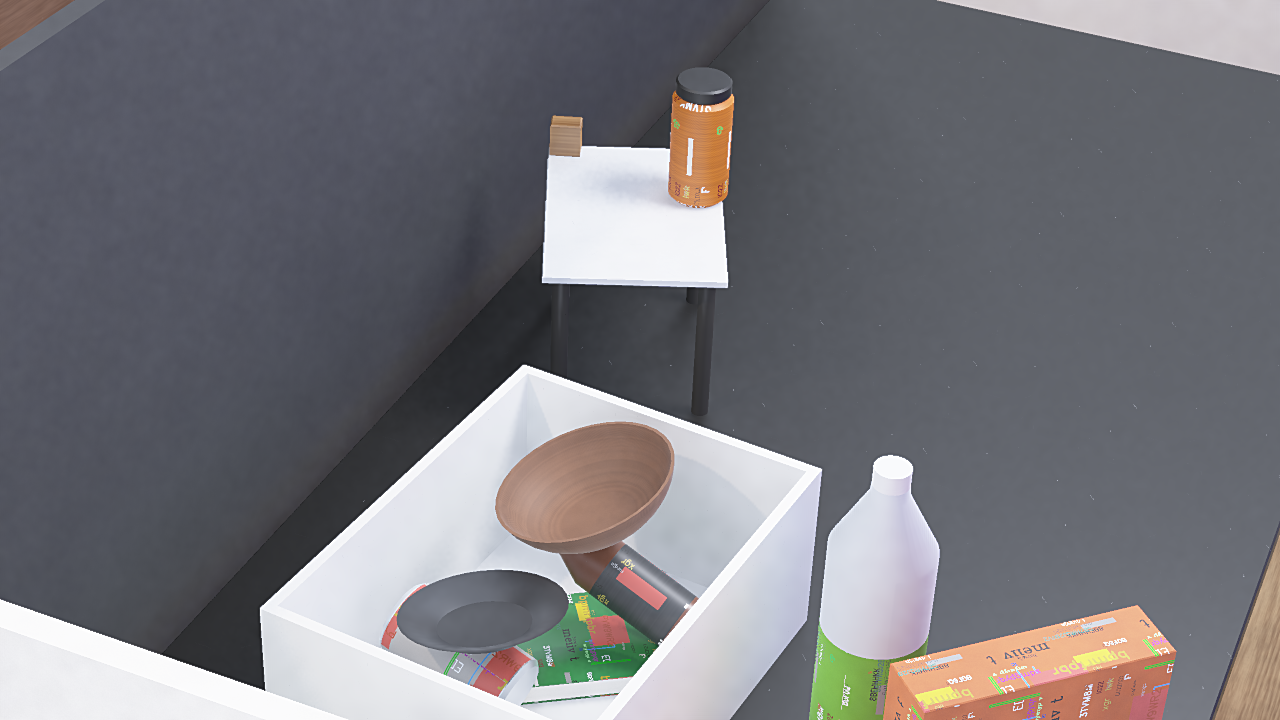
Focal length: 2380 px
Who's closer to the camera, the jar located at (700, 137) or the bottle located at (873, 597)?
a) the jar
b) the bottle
b
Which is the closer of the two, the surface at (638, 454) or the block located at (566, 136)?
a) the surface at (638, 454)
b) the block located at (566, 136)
a
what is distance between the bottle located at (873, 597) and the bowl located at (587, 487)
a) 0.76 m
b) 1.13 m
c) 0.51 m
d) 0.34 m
d
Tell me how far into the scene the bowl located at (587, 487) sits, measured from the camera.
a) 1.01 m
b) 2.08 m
b
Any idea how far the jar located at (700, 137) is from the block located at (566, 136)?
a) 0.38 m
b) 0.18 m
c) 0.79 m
b
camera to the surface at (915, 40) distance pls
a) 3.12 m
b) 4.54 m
a
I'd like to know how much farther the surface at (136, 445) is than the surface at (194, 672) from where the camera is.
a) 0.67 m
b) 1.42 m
a
